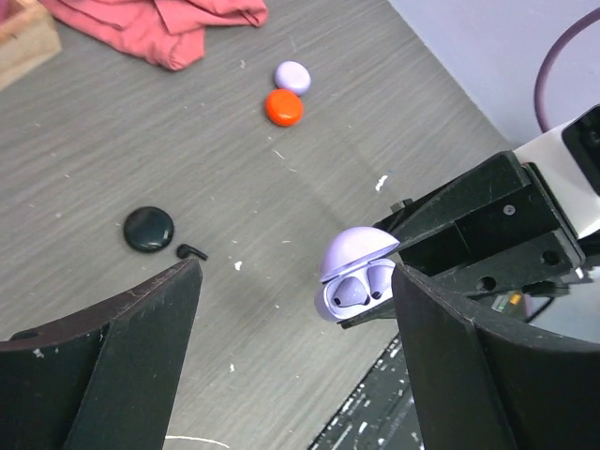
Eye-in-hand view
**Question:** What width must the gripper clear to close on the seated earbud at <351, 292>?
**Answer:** about 1.5 centimeters

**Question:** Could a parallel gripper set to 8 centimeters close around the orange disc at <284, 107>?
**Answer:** yes

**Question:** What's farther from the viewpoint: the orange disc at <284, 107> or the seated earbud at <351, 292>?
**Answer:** the orange disc

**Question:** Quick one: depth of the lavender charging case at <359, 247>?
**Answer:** about 17.4 centimeters

